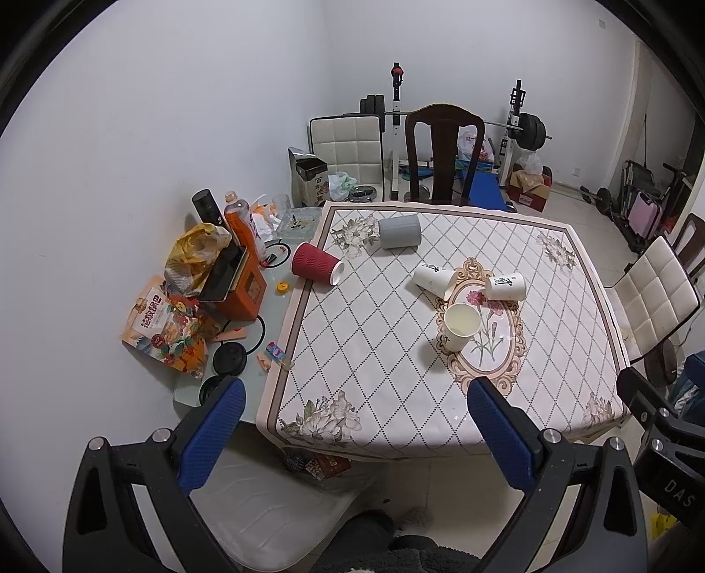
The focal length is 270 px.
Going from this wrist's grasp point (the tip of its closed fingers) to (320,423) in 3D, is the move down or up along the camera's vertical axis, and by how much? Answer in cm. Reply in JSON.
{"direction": "down", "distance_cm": 20.2}

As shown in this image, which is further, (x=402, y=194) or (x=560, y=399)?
(x=402, y=194)

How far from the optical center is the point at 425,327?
1.905 ft

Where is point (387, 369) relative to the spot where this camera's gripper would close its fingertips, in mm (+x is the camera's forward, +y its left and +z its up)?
(404, -66, -106)

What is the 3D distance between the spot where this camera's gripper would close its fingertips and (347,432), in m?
0.395

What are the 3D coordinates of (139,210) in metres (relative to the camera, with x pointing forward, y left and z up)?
(0.421, 0.462, 0.191)

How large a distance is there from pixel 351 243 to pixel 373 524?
92.4 centimetres

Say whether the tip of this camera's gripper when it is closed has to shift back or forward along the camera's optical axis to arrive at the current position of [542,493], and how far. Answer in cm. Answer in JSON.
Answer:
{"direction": "back", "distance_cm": 8.7}

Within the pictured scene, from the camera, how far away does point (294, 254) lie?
0.638 m

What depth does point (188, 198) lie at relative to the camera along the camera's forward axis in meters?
0.577

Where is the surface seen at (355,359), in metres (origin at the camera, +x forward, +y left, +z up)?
(0.551, -0.003, -0.125)

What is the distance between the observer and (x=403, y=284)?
65.8cm

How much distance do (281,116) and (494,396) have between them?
1.323m

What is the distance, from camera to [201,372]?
53.6 cm

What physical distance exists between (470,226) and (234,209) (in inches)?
26.88

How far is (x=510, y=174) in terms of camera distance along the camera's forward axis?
1946mm

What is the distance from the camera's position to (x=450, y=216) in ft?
2.628

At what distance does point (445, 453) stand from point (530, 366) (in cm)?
26.6

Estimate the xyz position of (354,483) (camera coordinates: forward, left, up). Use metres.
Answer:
(0.641, 0.000, -0.521)

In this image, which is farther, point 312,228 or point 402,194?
point 402,194

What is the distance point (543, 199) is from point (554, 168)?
707 millimetres

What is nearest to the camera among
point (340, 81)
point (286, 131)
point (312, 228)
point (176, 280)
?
point (176, 280)

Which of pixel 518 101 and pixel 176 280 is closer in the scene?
pixel 176 280

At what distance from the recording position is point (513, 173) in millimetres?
1901

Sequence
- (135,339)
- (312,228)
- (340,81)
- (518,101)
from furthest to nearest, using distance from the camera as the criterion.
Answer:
(340,81) → (518,101) → (312,228) → (135,339)

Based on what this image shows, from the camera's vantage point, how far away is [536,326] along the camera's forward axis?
0.549 m

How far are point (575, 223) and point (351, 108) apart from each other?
234.5cm
